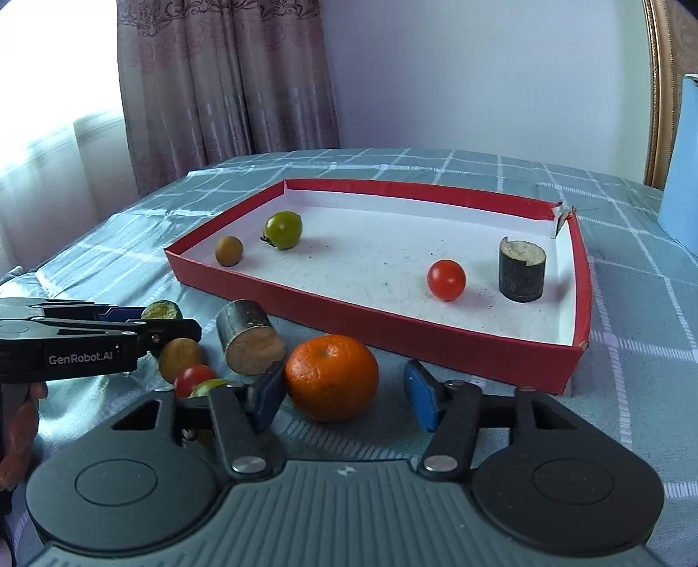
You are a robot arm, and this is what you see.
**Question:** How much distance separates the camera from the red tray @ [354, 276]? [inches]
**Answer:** Around 9.9 inches.

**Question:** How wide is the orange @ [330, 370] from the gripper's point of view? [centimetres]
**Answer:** Roughly 3.8 centimetres.

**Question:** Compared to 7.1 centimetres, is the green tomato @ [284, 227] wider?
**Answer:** Nope.

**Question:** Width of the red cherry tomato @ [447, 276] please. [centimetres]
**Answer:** Around 2.8 centimetres across.

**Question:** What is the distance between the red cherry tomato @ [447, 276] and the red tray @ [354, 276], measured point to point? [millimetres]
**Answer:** 75 millimetres or so.

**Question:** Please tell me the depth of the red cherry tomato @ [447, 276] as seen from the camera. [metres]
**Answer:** Depth: 0.208 metres.

